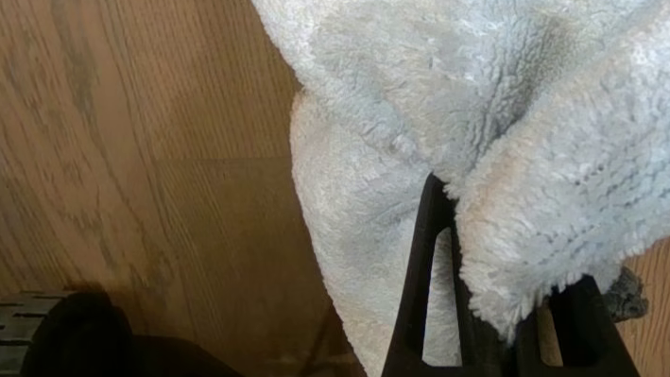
What distance is the surface at (216,279) from the camera at? Answer: 21.3 inches
How far from the surface at (197,160) is the surface at (216,279)? Answer: 4.3 inches
Estimate the true distance between the surface at (68,225) and the surface at (659,304). Answer: 19.9 inches
